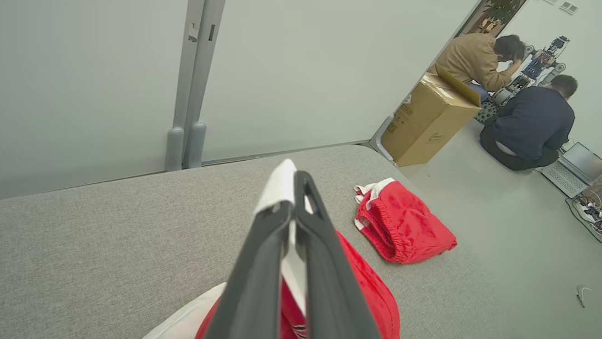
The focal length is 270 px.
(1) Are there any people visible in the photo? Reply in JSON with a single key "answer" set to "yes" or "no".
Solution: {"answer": "yes"}
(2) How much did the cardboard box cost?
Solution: Can't tell from the photo
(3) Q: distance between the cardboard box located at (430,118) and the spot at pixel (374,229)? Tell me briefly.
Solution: About 98.6 cm.
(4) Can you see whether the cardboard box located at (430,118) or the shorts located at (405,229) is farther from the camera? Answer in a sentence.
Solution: The cardboard box is further away.
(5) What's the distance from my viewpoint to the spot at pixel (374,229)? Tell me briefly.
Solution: Around 47.6 cm.
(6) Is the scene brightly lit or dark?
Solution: Brightly lit
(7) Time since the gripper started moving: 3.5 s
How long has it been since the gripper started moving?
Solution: 3.5 s
